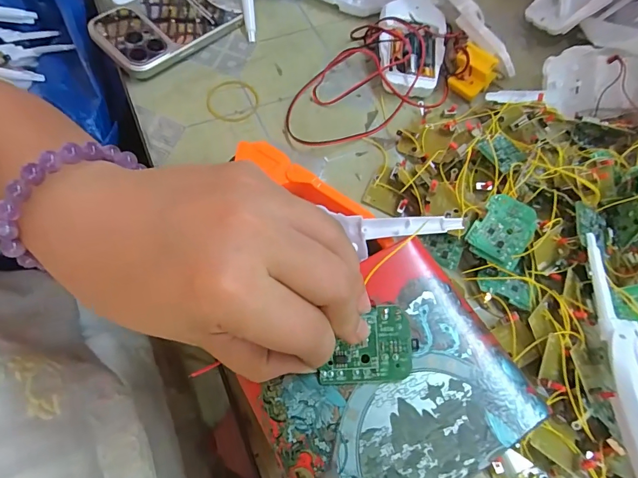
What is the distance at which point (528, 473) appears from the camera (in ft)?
0.814

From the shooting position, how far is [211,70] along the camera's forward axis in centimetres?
38.4

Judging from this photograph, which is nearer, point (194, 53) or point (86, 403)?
point (86, 403)

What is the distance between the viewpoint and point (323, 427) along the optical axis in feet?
0.569

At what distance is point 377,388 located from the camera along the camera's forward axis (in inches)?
7.17

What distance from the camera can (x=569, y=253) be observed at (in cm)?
30.2

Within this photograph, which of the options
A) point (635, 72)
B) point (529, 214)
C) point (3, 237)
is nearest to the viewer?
point (3, 237)

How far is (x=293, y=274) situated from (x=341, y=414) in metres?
0.079

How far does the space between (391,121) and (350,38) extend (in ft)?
0.362

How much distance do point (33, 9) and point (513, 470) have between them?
2.122 feet

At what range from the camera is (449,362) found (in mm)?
189

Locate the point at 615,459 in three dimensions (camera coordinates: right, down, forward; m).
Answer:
(0.185, 0.138, 0.249)

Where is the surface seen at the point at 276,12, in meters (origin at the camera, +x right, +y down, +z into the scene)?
(-0.046, -0.247, 0.435)

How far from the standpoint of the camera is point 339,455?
0.554ft

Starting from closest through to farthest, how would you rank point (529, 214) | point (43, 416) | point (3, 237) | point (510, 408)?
1. point (3, 237)
2. point (510, 408)
3. point (43, 416)
4. point (529, 214)

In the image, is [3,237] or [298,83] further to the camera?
[298,83]

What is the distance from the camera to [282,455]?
170mm

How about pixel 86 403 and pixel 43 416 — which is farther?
pixel 86 403

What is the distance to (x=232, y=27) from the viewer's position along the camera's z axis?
1.351 feet

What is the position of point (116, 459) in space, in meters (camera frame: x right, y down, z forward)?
(-0.125, 0.136, 0.247)

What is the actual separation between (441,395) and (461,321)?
0.125ft

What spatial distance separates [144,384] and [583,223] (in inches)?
13.69

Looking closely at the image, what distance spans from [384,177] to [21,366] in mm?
275
